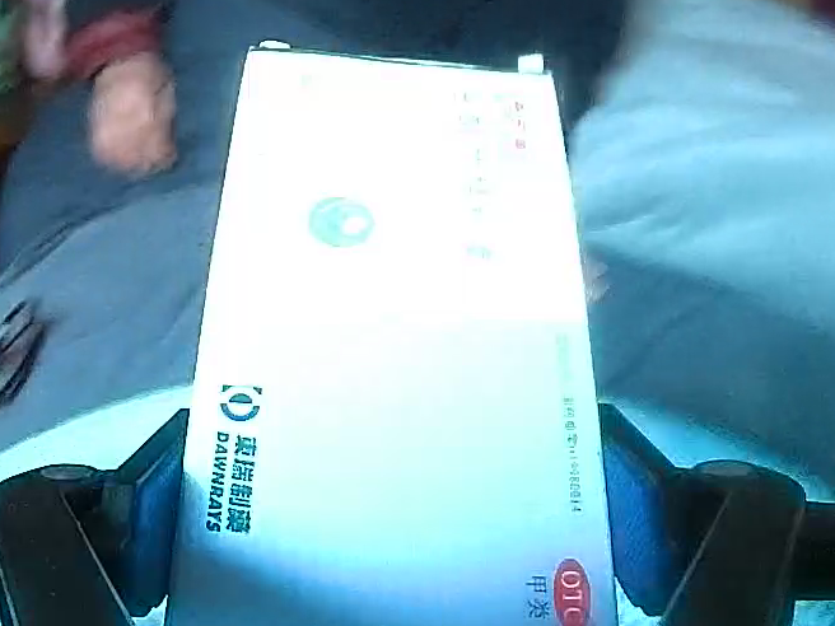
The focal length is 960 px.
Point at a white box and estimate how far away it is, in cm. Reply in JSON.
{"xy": [391, 513], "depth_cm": 11.2}
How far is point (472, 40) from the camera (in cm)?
86.6
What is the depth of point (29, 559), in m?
0.08
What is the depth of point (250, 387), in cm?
12.0
